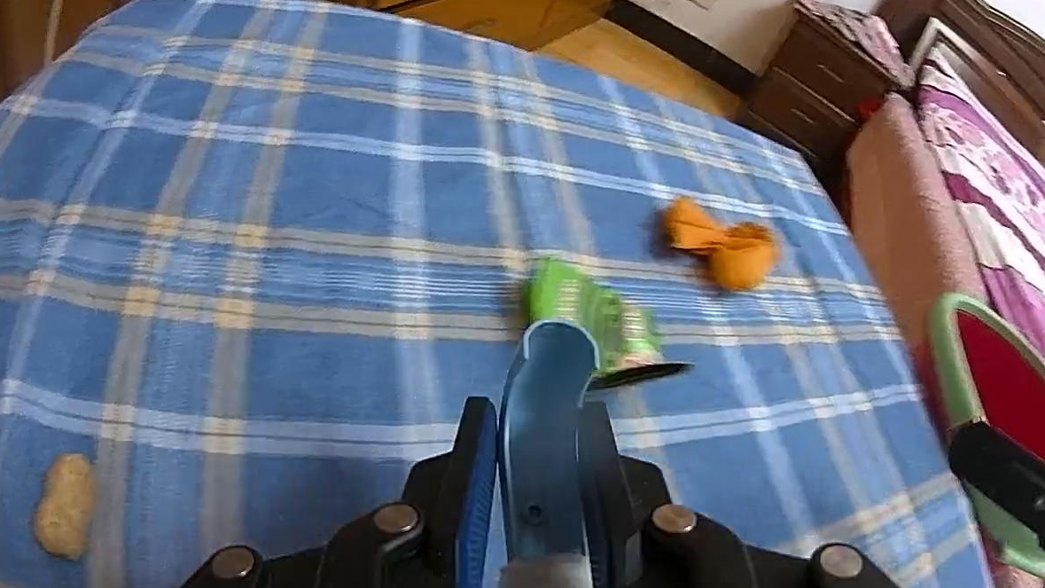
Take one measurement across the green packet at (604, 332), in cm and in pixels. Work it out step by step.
Physical size: about 6.6 cm
Edge pixels: (541, 260), (646, 379)
Size in pixels = sqrt((646 - 541)^2 + (379 - 260)^2) = 159 px
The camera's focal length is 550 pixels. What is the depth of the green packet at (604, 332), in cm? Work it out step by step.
Depth = focal length * physical size / size in pixels = 550 * 6.6 / 159 = 22.8 cm
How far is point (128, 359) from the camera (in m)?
0.144
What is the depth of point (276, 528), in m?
0.134
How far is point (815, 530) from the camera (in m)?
0.199
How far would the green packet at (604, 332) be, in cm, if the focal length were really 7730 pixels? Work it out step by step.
Depth = focal length * physical size / size in pixels = 7730 * 6.6 / 159 = 320.9 cm
